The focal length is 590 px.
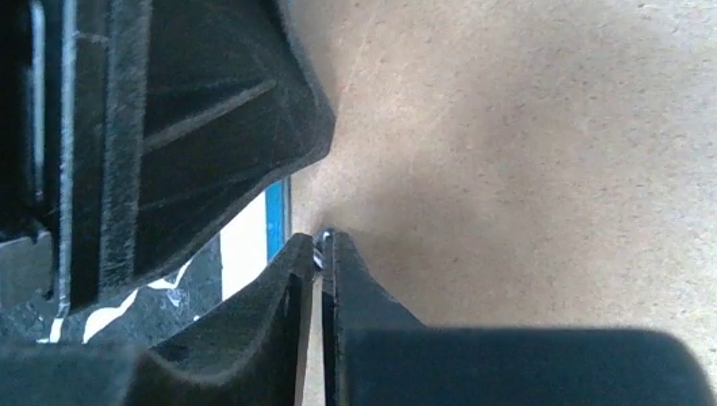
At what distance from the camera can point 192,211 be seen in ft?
0.349

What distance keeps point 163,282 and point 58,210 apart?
0.131 m

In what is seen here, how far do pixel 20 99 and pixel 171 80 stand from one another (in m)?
0.028

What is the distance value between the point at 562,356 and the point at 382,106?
0.114 m

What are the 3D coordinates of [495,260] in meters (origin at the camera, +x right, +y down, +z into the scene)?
(0.031, 0.013, 0.136)

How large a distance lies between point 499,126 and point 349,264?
46 mm

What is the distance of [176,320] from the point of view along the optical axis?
0.196 meters

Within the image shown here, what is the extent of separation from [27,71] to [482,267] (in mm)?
102

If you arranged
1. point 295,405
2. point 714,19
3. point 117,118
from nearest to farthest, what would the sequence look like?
point 117,118 < point 714,19 < point 295,405

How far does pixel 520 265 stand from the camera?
13.3cm

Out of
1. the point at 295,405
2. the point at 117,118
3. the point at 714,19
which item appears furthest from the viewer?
the point at 295,405

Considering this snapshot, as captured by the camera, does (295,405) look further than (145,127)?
Yes

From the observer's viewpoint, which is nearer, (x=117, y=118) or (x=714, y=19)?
(x=117, y=118)

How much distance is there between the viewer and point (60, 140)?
0.067 m

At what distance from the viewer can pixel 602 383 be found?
0.033 metres

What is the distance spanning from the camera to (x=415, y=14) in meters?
0.136

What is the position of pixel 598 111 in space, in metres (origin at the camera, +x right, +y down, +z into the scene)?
(0.050, -0.019, 0.122)

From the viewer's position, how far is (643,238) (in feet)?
0.399

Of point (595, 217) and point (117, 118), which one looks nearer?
point (117, 118)

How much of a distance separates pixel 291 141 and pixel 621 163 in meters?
0.070

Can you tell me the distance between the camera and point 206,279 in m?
0.188

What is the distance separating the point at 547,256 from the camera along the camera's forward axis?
131mm

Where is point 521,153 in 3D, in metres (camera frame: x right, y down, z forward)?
(0.036, -0.011, 0.130)
